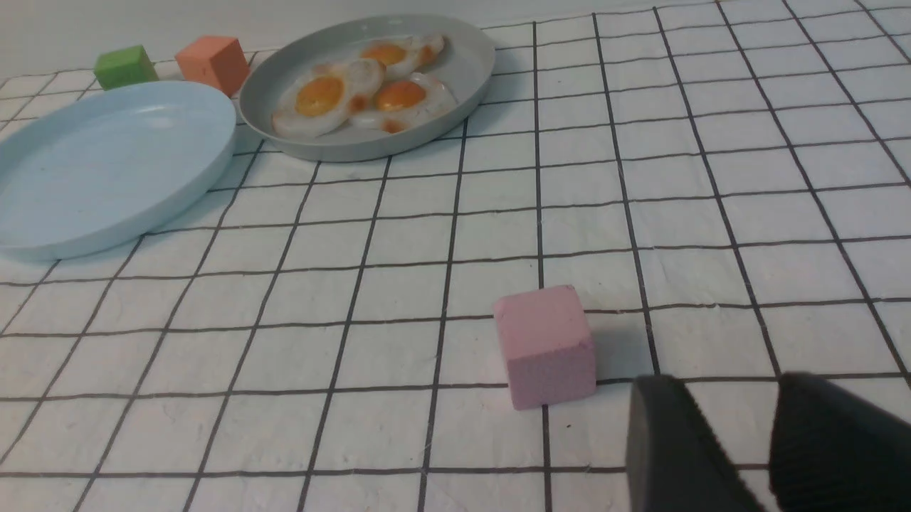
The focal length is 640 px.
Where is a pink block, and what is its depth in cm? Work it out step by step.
Location: (544, 344)
Endpoints: (535, 290), (559, 402)
Size in pixels = √((559 - 535)² + (402 - 290)²) = 115 px
True size ≈ 4.7 cm
Distance = focal length × true size / size in pixels = 640 × 4.7 / 115 = 26.2 cm
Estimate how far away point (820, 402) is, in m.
0.095
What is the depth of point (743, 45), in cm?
45.3
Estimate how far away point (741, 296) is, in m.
0.296
